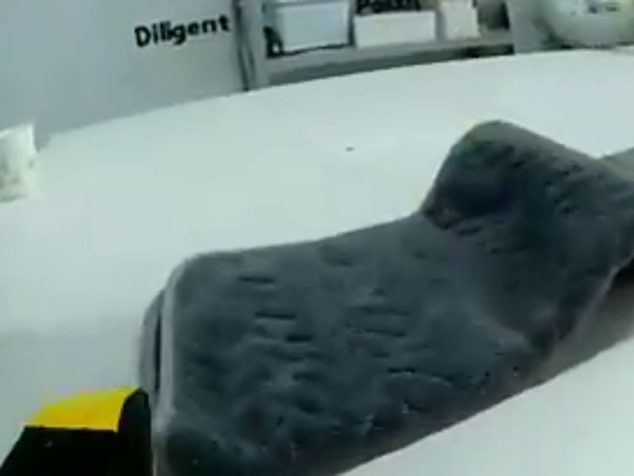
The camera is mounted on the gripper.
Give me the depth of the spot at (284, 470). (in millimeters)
171mm
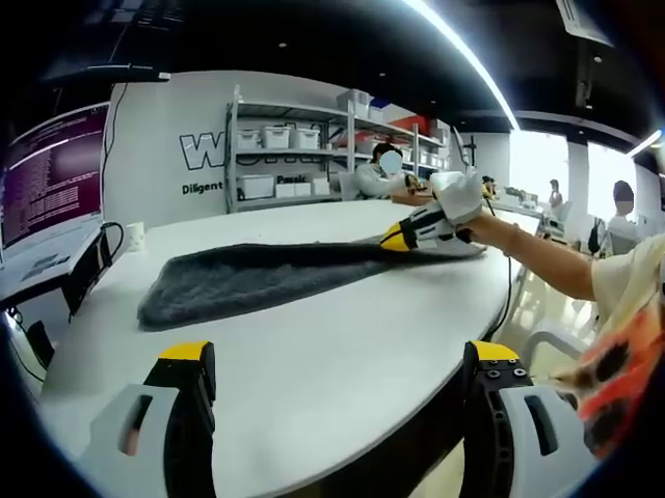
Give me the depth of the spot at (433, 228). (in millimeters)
329mm
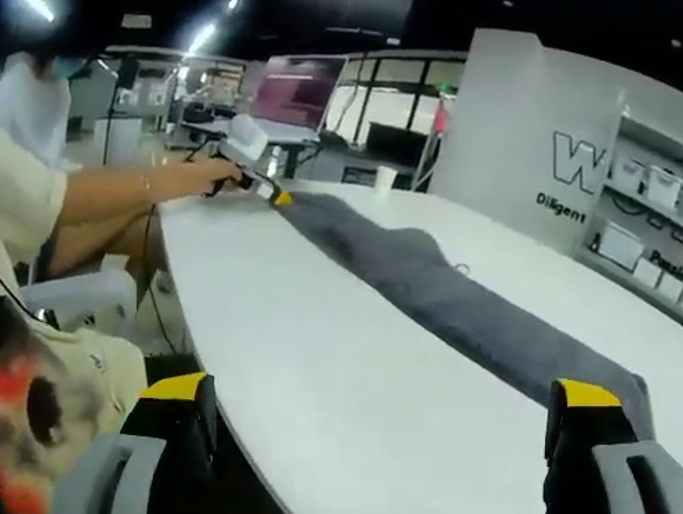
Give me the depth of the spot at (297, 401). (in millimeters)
178mm
